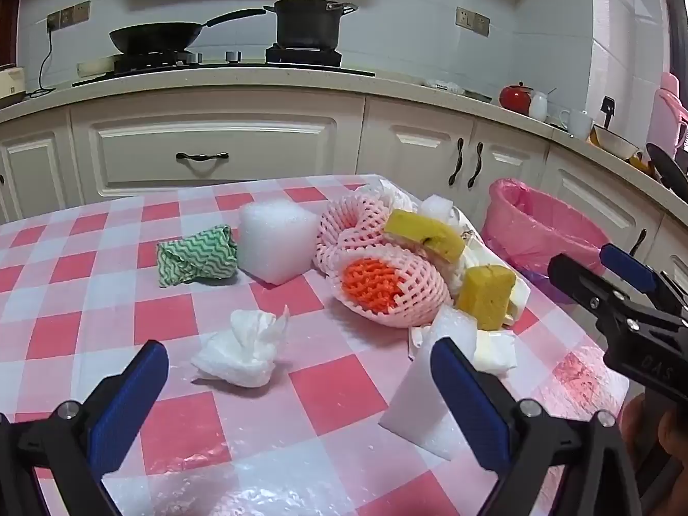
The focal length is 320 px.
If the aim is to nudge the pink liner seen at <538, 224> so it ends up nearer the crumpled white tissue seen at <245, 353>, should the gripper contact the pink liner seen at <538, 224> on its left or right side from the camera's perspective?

right

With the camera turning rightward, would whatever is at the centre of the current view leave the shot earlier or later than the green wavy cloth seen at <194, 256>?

later

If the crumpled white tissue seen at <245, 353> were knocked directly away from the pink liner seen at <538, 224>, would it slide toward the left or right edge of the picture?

left

